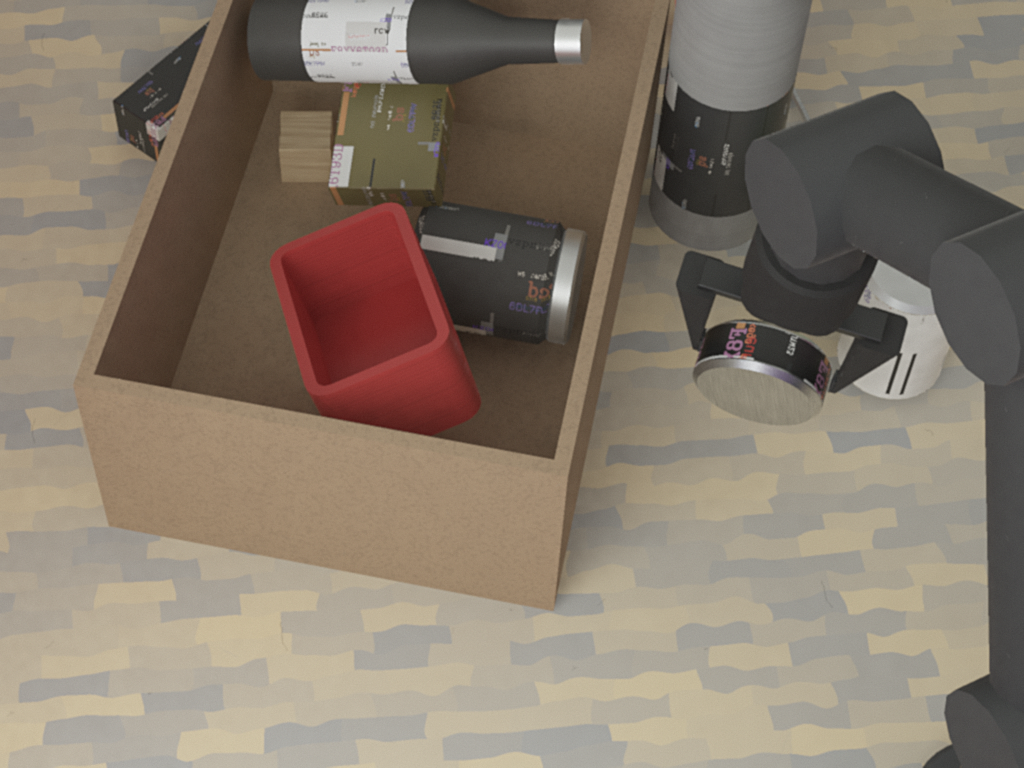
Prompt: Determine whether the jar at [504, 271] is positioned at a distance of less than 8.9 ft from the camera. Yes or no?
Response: Yes

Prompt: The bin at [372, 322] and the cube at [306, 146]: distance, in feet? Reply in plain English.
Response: The distance from the bin at [372, 322] to the cube at [306, 146] is 0.6 ft.

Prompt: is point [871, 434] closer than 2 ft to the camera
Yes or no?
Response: No

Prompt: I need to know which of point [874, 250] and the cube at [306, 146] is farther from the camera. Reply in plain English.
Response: Looking at point [874, 250] and the cube at [306, 146], the one further back is the cube at [306, 146].

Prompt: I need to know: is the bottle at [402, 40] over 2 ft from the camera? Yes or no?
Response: Yes

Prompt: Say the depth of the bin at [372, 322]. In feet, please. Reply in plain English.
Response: The range from the camera to the bin at [372, 322] is 4.6 ft.

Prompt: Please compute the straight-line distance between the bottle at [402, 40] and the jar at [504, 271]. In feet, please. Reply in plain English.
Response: From the bottle at [402, 40] to the jar at [504, 271] it is 0.6 ft.

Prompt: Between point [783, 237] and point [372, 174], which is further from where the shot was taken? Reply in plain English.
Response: From the camera's viewpoint, the farther of point [372, 174] and point [783, 237] is point [372, 174].

